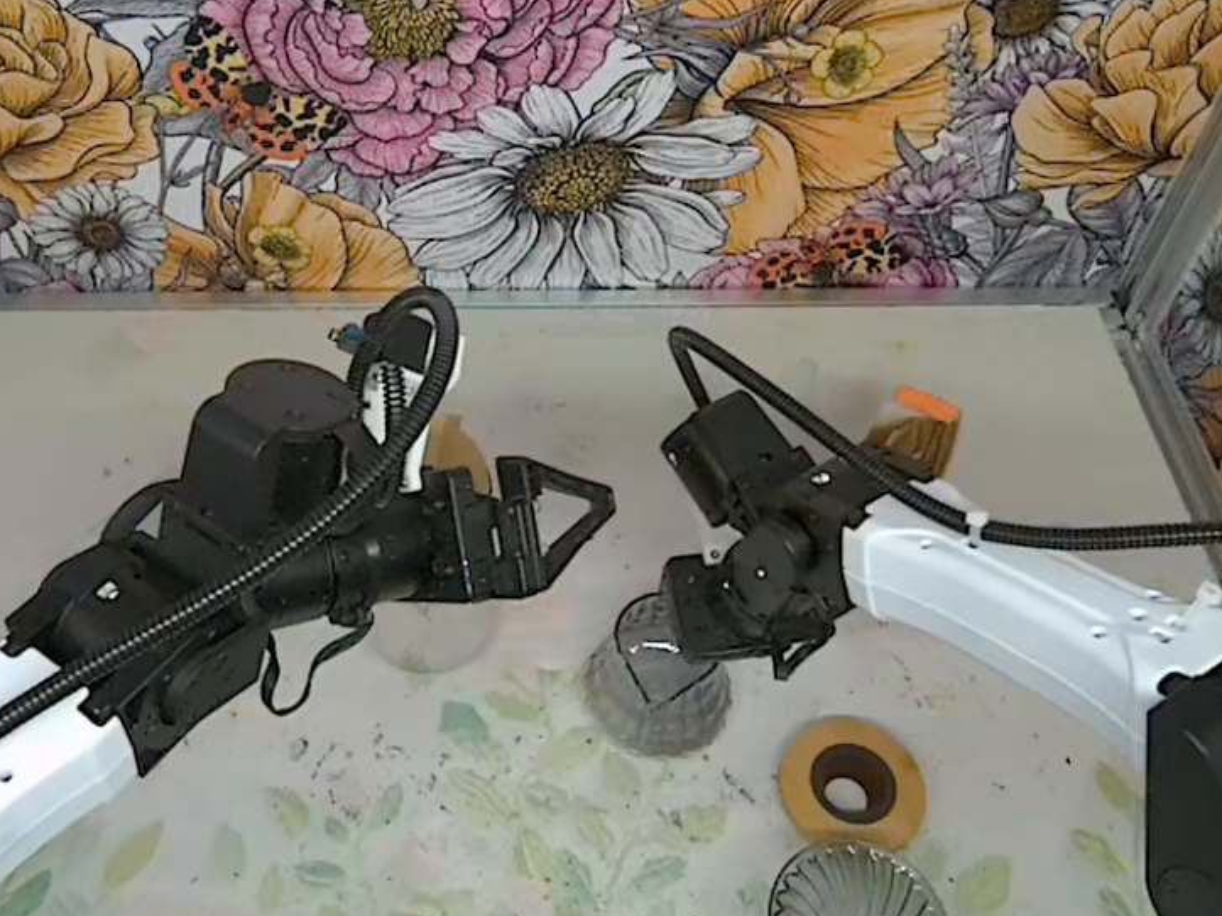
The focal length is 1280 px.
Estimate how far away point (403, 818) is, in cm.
91.3
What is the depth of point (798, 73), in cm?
110.3
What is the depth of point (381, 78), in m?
1.10
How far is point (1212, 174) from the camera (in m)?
1.16
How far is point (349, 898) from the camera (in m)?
0.88
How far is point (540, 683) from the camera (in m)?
0.98
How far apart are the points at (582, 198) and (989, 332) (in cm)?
42.2
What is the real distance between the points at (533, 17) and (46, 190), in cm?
48.5
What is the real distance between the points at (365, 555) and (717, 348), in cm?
23.3
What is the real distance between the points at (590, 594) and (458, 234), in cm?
38.7
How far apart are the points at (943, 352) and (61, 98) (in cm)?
84.2
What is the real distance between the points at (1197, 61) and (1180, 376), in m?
0.31
